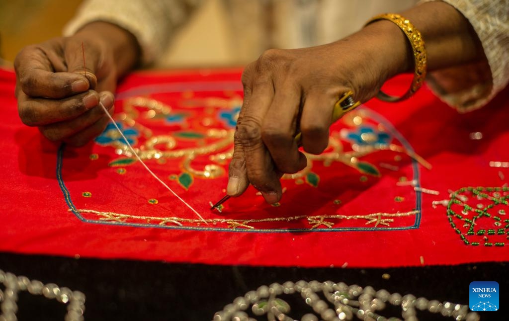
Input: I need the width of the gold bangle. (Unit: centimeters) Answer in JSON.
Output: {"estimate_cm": 6.3}
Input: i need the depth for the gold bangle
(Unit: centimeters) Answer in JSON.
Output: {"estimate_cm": 54.8}
